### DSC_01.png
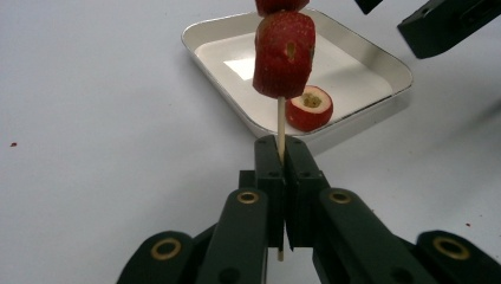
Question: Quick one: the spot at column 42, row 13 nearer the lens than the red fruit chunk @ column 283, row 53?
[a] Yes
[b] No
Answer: b

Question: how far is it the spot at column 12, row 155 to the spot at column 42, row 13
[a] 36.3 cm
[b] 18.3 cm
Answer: b

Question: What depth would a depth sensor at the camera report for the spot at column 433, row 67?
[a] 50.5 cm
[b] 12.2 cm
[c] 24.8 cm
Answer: c

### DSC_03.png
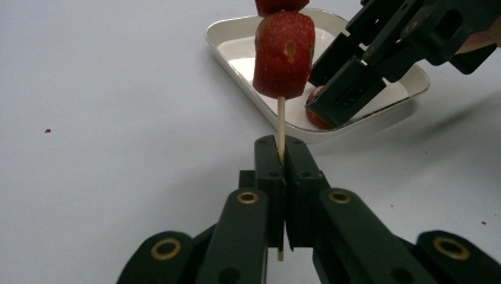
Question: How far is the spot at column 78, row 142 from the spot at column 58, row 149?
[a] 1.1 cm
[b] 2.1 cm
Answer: a

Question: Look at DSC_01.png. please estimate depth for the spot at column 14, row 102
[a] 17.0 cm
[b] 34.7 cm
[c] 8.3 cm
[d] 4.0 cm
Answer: a

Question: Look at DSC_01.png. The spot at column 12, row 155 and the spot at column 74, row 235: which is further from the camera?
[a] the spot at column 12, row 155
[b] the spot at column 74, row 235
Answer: a

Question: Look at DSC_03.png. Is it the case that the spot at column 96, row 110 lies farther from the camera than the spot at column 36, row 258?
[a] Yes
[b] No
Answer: a

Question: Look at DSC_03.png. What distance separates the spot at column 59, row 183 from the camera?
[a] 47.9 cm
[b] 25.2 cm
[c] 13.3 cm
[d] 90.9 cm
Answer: c

